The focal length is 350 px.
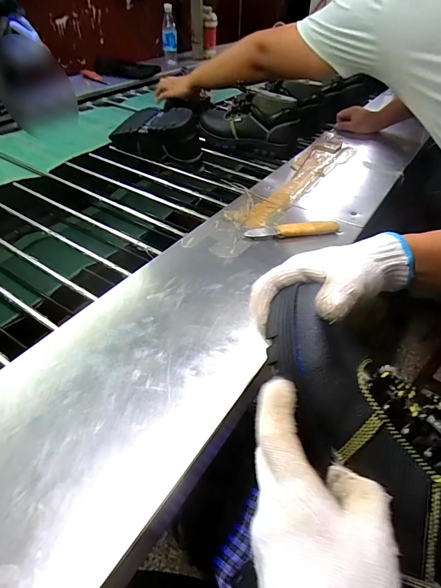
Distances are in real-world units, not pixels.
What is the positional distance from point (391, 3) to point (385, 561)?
30.23 inches

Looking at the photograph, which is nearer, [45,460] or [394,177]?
[45,460]

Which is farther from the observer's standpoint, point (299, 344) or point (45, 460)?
point (45, 460)

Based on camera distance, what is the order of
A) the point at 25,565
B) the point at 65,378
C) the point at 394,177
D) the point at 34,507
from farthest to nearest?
the point at 394,177 → the point at 65,378 → the point at 34,507 → the point at 25,565

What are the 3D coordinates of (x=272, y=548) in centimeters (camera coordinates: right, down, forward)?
(3.2, 15.7, 21.5)

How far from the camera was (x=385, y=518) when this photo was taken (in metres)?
0.225

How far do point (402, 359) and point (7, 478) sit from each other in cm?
128.4

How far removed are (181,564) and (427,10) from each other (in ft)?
4.001

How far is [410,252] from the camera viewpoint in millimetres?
341

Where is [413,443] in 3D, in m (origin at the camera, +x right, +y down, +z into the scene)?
(0.139, 0.107, 0.251)

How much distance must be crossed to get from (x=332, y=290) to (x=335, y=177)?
57.3cm

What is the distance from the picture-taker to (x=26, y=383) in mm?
378

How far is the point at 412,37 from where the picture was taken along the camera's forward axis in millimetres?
581

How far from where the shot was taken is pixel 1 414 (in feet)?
1.155

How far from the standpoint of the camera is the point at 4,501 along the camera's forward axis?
0.294 metres

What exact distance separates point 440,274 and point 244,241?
295mm

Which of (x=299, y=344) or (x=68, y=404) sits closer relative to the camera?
(x=299, y=344)

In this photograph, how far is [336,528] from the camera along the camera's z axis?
0.206 meters

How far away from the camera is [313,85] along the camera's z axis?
3.073 ft

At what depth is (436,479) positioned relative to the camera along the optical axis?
9.44 inches

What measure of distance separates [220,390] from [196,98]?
1068 millimetres

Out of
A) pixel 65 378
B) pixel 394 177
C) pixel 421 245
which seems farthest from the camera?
pixel 394 177

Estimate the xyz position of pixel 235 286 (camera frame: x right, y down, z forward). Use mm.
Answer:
(21, -11, 496)
